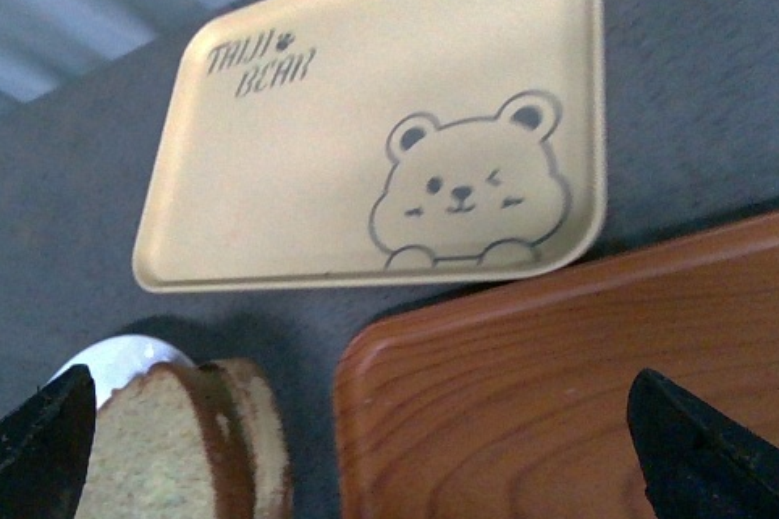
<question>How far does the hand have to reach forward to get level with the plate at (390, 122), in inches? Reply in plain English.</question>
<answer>Along where the gripper points, the separation between its tips and the plate at (390, 122) is 11 inches.</answer>
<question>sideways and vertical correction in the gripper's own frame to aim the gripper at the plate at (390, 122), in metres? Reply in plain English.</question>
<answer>The sideways and vertical offset from the gripper's axis to the plate at (390, 122) is 0.04 metres to the right and 0.06 metres down.</answer>
